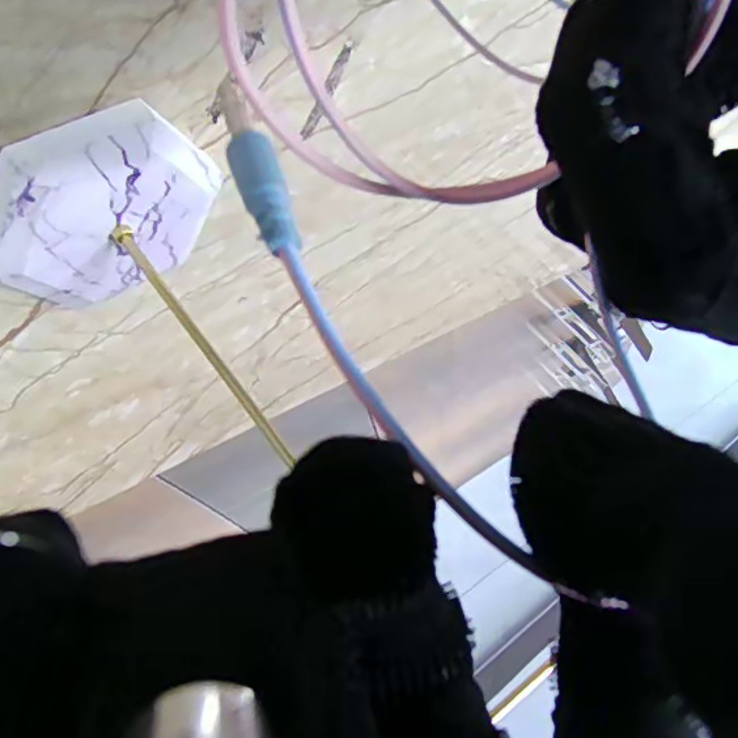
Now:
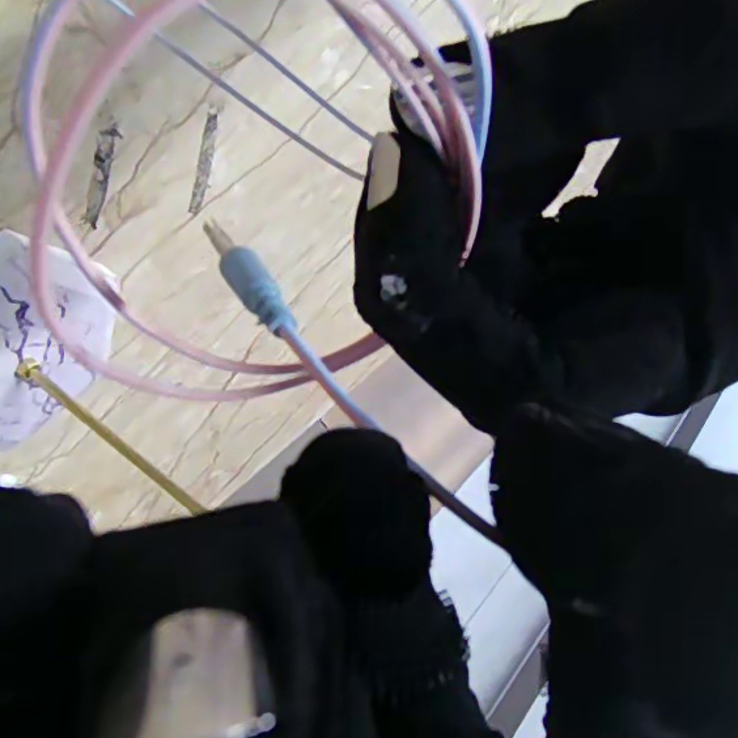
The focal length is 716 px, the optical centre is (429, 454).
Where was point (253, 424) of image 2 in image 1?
[295, 362]
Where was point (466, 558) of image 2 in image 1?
[462, 546]
